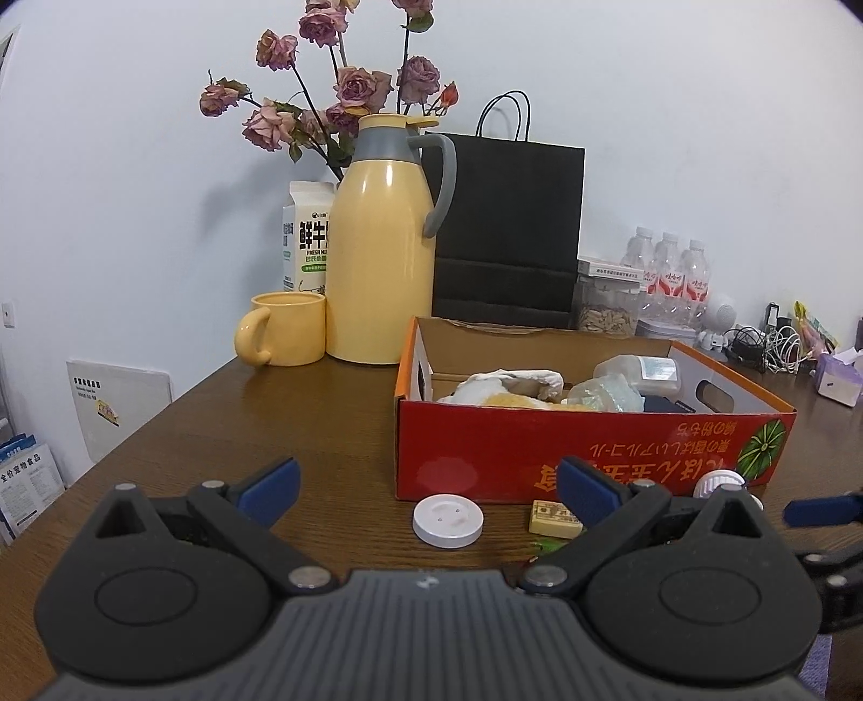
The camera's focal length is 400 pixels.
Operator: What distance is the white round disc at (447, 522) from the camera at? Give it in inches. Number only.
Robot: 8.5
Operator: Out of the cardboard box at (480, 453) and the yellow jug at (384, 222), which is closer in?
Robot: cardboard box
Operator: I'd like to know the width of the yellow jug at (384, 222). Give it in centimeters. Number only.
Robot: 13.2
